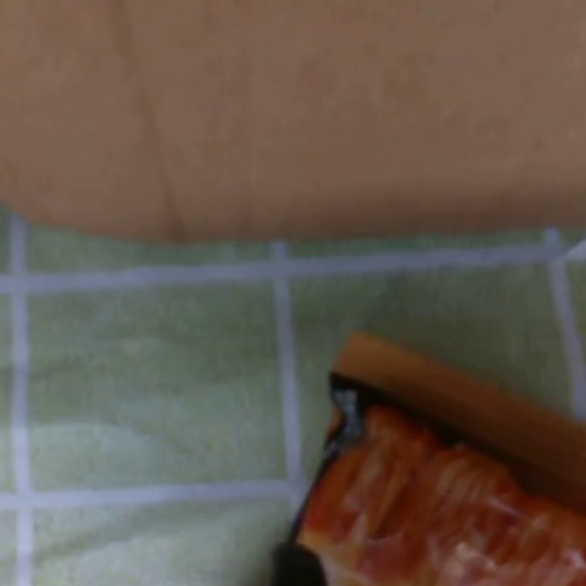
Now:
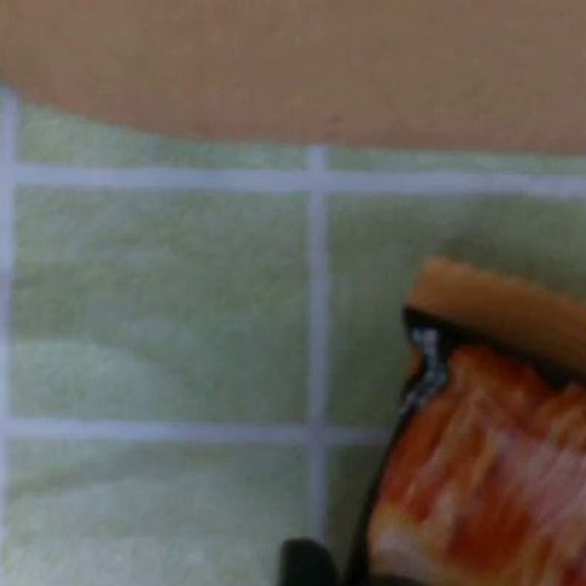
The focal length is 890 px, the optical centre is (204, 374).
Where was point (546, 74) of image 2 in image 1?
[439, 182]
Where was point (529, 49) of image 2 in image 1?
[417, 168]
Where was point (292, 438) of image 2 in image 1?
[275, 491]
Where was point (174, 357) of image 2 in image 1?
[169, 429]
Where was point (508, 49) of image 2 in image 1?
[401, 170]
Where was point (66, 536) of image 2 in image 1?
out of view
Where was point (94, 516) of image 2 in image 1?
[110, 571]
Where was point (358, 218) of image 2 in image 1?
[318, 297]
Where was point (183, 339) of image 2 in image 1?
[176, 413]
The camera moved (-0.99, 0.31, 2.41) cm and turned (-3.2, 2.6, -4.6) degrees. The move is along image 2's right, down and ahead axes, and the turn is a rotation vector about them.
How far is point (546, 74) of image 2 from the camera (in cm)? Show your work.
Same point in image 1: (439, 182)
Lens distortion: small
Without the rotation = (439, 182) rotated by (3.2, -2.6, 4.6) degrees = (416, 150)
Disparity in x = 416 − 546 = -130 px
Pixels from centre = 416 − 204 = 212 px
Depth = (focal length × move right − pixels from centre × move ahead) ÷ disparity = (890 × (-0.99) − 212 × 2.41) ÷ (-130) = (-881.1 − 510.92) ÷ (-130) = -1392.02 ÷ (-130) = 10.7 cm
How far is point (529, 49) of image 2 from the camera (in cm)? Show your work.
Same point in image 1: (417, 168)
Lens distortion: small
Without the rotation = (417, 168) rotated by (3.2, -2.6, 4.6) degrees = (395, 134)
Disparity in x = 395 − 529 = -134 px
Pixels from centre = 395 − 204 = 191 px
Depth = (focal length × move right − pixels from centre × move ahead) ÷ disparity = (890 × (-0.99) − 191 × 2.41) ÷ (-134) = (-881.1 − 460.31) ÷ (-134) = -1341.41 ÷ (-134) = 10.0 cm
